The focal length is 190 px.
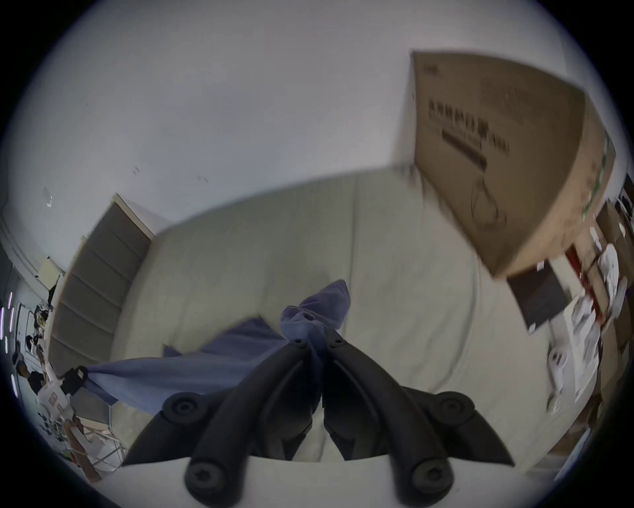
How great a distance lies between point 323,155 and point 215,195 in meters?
0.527

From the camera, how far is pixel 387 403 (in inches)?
1.85

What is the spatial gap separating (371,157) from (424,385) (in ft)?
2.562

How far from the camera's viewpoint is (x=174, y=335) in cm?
42.6

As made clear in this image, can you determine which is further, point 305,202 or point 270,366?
point 305,202

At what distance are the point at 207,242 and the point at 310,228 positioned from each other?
414mm

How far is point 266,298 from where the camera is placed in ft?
1.456

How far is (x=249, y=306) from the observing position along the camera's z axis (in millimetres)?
439

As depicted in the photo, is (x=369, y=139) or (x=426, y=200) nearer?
(x=426, y=200)

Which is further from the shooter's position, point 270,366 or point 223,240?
point 223,240

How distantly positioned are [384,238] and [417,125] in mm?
525

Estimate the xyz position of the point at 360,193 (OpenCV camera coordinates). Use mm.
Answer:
(150, -210, 616)

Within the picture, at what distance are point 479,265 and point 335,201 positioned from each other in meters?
0.482

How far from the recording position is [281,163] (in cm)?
70.0

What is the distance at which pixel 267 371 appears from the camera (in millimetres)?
67

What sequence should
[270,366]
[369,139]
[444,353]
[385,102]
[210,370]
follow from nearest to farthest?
1. [270,366]
2. [444,353]
3. [210,370]
4. [385,102]
5. [369,139]

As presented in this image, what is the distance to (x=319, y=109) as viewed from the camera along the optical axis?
0.537m

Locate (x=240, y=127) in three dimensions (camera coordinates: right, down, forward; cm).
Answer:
(-28.4, -47.2, 55.6)

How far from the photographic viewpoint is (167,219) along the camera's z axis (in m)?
0.838

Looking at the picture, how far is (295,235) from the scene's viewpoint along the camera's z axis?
1.814ft

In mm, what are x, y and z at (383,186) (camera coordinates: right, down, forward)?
(239, -243, 617)

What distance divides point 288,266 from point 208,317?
0.269 metres

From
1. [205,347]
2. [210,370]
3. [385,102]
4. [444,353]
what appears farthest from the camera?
[385,102]
